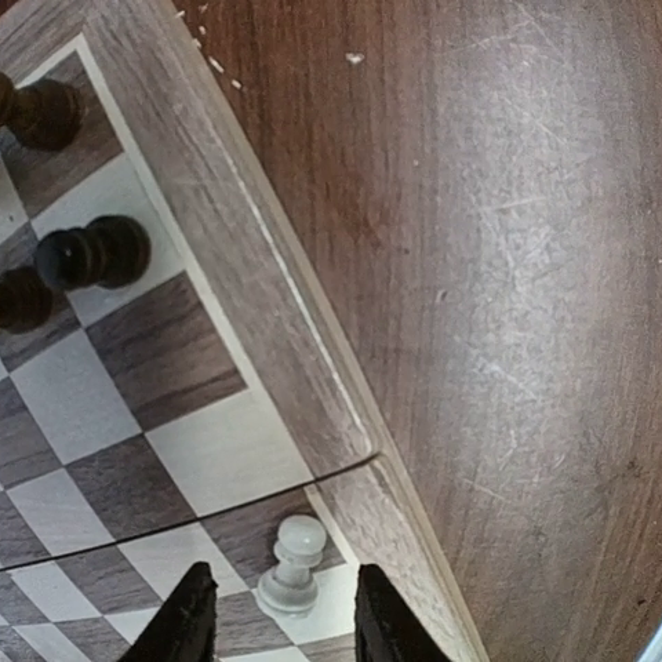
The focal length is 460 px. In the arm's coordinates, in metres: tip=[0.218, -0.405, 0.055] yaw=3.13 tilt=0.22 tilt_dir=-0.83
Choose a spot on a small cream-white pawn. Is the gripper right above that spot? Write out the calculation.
Small cream-white pawn: at (288, 586)
Going straight down, the gripper lands at: (298, 534)
Gap right in the image ~ -0.002 m
Gap up in the image ~ -0.019 m
Image right, in the arm's axes = (cos(yaw), sin(yaw)) = (cos(3.13), sin(3.13)) = (-1.000, 0.012)
Image up, in the arm's axes = (-sin(yaw), cos(yaw)) = (-0.012, -1.000)
Move = gap right * image right + gap up * image up = -0.002 * (-1.000, 0.012) + (-0.019) * (-0.012, -1.000) = (0.002, 0.019) m
Target = tip + move = (0.218, -0.405) + (0.002, 0.019) = (0.220, -0.386) m
Distance to move = sqrt(0.002**2 + 0.019**2) = 0.019 m
Lined up (within 0.02 m)? 0.019 < 0.02, so yes
